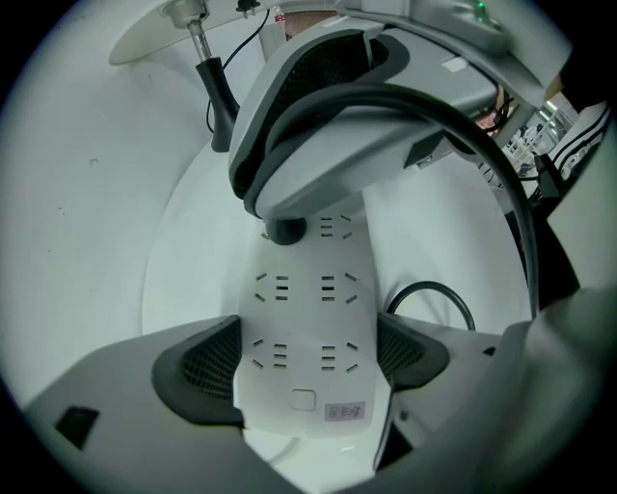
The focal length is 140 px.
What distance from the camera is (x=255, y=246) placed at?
106 mm

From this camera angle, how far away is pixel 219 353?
61mm

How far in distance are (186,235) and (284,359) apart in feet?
0.537

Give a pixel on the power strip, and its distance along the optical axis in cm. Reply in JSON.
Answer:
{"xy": [304, 289], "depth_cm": 9.6}

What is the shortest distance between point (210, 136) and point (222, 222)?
0.236m

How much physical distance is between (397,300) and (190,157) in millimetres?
359

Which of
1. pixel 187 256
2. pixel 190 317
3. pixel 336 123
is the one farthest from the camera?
pixel 187 256

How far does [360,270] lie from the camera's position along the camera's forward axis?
9.9 centimetres

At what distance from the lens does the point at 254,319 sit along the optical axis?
9.1cm

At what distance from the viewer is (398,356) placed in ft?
0.199

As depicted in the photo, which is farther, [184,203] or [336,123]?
[184,203]

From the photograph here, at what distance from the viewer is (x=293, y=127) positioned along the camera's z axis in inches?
1.44

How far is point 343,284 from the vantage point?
0.097 m

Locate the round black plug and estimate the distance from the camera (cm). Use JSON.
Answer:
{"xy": [286, 231], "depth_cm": 10.6}

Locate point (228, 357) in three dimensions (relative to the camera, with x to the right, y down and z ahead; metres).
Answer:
(-0.048, 0.065, 0.068)

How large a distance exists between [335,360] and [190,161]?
0.340m

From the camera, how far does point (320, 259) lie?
0.102 metres

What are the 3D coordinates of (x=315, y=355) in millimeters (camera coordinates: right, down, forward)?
(4, 69, 81)

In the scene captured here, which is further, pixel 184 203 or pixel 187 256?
pixel 184 203
